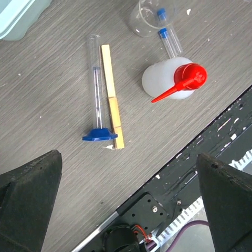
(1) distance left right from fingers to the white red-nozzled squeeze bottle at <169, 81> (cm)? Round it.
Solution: right: 5
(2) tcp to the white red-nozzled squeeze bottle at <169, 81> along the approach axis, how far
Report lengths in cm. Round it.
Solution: 16
